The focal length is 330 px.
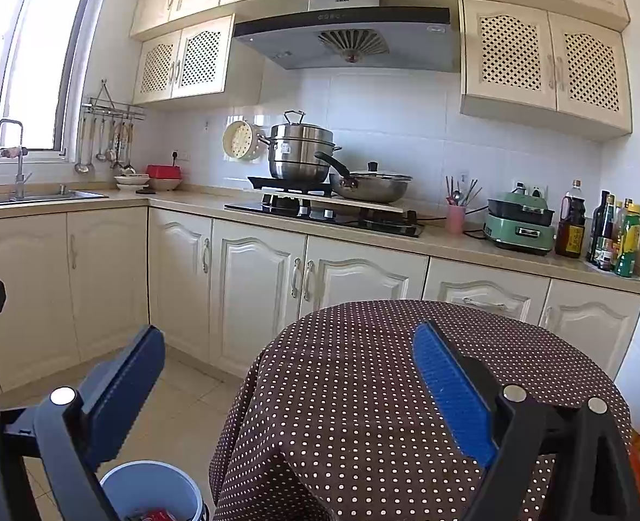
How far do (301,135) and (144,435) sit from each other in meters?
1.35

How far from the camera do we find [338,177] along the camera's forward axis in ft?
4.03

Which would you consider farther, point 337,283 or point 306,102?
point 306,102

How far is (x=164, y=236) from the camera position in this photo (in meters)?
1.39

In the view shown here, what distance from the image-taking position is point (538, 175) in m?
1.25

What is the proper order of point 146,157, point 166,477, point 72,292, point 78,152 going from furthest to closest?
point 146,157 > point 78,152 > point 72,292 > point 166,477

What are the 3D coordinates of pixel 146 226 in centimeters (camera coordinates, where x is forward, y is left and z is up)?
(141.7, 81.2, 15.2)

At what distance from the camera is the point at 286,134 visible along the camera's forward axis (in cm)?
132.4

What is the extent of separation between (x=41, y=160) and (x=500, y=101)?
85.44 inches

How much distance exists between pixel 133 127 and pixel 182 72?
53.0 cm

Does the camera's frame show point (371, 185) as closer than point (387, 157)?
Yes

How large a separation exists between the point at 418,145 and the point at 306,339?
1.25 metres

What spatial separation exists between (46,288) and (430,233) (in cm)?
148.1

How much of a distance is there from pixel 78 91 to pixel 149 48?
1.792 feet

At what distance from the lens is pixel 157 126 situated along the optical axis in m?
1.92

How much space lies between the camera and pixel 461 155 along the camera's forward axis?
137.6 cm

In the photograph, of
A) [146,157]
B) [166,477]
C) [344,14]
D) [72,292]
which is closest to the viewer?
[166,477]

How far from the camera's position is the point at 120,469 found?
22.91 inches

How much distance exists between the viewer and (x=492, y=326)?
23.28 inches

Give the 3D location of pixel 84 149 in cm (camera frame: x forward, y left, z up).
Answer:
(146.9, 132.6, 60.8)

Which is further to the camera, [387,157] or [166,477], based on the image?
[387,157]

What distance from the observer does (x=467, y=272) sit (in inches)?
37.13

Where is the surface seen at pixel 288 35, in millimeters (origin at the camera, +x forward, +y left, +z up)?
(1153, 112, 924)
